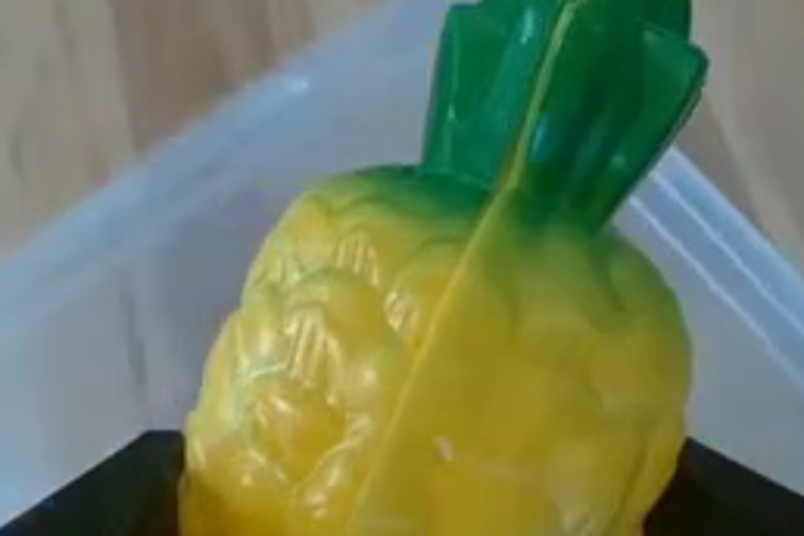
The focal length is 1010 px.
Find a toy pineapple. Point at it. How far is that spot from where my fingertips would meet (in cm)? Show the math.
Where the fingertips would meet: at (428, 486), depth ≈ 11.0 cm
Toy pineapple: at (434, 422), depth ≈ 8.3 cm
Ahead = object depth - fingertip depth = 8.3 - 11.0 = -2.7 cm
Right of the fingertips ≈ -0.2 cm
Down from the fingertips ≈ -1.0 cm
Total distance = sqrt(ahead^2 + right^2 + down^2) = sqrt((-2.7)^2 + (-0.2)^2 + (-1.0)^2) = 2.9 cm
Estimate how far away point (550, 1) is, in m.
0.091
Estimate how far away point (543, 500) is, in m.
0.085
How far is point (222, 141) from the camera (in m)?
0.302
